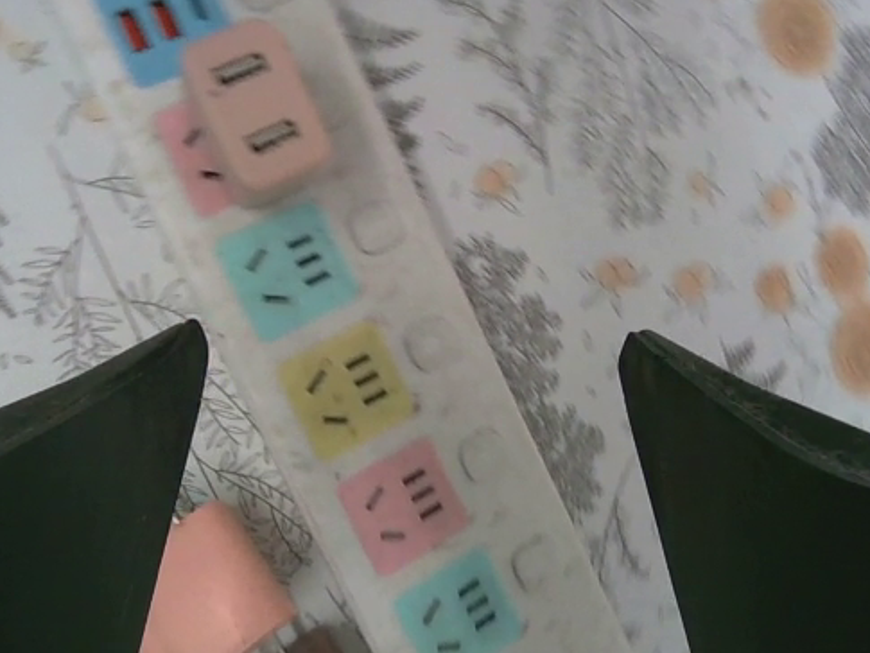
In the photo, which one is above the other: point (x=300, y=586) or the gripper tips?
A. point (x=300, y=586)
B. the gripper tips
B

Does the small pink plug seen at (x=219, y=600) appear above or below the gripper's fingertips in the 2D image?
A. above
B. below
B

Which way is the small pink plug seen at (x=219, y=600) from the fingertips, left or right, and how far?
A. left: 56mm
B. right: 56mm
A

